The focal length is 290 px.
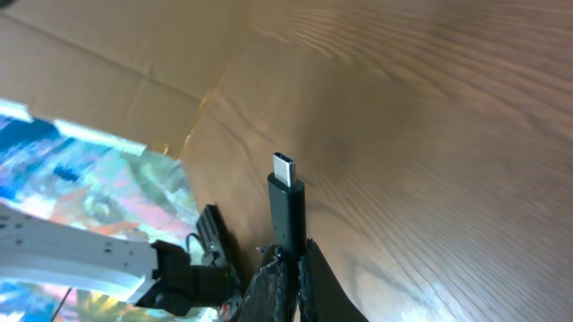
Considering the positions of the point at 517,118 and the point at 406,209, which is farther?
the point at 406,209

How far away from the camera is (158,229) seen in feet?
3.359

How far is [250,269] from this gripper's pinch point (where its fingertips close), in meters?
0.426

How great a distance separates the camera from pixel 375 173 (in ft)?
1.179

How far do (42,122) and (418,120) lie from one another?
88.5 cm

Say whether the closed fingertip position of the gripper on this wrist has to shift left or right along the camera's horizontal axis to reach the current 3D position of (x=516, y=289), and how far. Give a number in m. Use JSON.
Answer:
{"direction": "right", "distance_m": 0.185}

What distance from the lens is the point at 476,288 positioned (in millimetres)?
248

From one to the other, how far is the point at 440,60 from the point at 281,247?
0.339 m

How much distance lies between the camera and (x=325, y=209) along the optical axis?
404mm

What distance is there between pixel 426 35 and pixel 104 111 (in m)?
0.787

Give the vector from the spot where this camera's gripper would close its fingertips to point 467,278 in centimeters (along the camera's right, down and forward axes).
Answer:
(16.3, 7.1, 16.0)

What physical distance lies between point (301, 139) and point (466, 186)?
0.864 feet

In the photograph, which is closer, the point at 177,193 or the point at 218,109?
the point at 218,109

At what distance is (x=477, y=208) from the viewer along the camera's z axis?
265mm

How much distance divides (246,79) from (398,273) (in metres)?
0.563

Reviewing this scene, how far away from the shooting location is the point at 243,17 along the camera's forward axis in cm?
82.9

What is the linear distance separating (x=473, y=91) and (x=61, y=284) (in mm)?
480

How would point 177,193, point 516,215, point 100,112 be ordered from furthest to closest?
point 177,193 > point 100,112 > point 516,215

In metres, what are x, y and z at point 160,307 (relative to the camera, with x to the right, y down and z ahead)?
(-0.163, 0.196, 0.382)

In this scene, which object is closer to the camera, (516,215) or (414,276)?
(516,215)

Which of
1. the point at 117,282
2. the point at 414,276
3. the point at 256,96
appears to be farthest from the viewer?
the point at 256,96

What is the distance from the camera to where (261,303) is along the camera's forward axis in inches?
2.40

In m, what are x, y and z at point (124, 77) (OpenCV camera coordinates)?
(-0.423, -0.218, 0.764)

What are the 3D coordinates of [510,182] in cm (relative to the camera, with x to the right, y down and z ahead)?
(19.9, 2.0, 25.2)

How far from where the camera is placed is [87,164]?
2.749 ft

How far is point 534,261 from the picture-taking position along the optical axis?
22.6 cm

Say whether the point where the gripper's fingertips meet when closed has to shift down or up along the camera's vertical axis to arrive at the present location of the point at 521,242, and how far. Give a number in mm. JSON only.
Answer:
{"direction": "down", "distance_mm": 33}
